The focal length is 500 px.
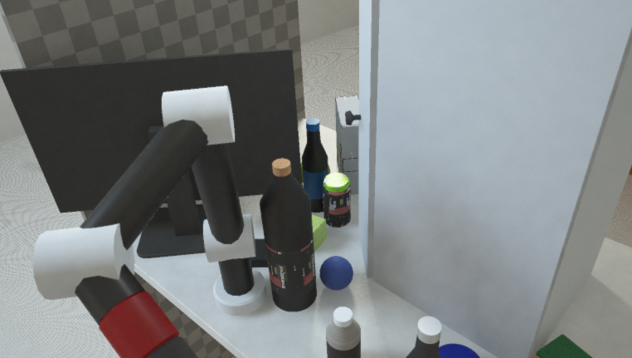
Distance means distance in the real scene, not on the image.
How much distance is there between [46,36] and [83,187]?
1.026 ft

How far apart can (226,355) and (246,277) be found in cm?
93.1

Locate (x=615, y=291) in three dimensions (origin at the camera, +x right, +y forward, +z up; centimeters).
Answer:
(57.8, 96.8, -21.6)

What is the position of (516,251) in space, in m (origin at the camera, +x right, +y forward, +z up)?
(0.291, 0.732, -0.105)

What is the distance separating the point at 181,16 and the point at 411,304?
0.80 metres

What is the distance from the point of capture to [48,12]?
36.67 inches

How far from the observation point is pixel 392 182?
849mm

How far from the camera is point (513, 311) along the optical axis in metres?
0.79

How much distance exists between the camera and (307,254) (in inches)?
35.37

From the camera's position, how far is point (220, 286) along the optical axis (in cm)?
97.9

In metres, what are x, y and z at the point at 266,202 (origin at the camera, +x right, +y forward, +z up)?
(-0.082, 0.841, -0.039)

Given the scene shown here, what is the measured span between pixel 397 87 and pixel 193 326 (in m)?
1.12

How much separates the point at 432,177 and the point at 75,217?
2176 mm

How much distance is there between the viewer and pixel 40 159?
1032 mm

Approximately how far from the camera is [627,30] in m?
0.51

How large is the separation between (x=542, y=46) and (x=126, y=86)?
0.73 meters

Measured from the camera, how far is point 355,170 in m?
1.22

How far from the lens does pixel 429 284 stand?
2.961 feet
